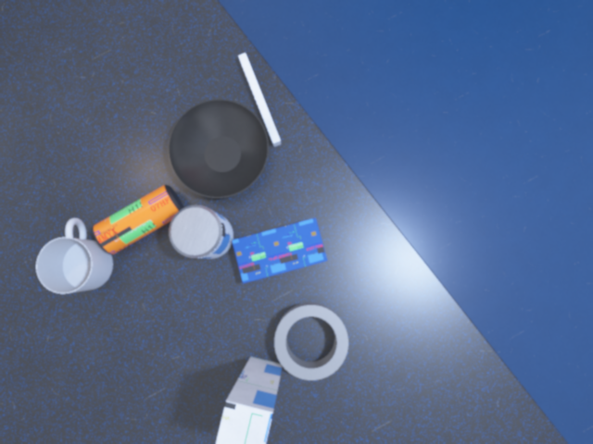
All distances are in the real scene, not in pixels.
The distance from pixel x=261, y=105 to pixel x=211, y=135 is 95mm.
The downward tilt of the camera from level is 85 deg.
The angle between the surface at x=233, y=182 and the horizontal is 38 deg.
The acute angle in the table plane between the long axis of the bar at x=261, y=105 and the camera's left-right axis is 69 deg.
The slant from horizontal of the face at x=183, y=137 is 41 deg.
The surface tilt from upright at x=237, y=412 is 90 deg.
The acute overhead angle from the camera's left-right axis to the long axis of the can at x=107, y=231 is 31 deg.
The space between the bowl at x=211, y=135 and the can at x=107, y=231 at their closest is 19mm.
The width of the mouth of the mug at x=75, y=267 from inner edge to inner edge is 80mm.
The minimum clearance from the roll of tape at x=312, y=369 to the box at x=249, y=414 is 7mm.
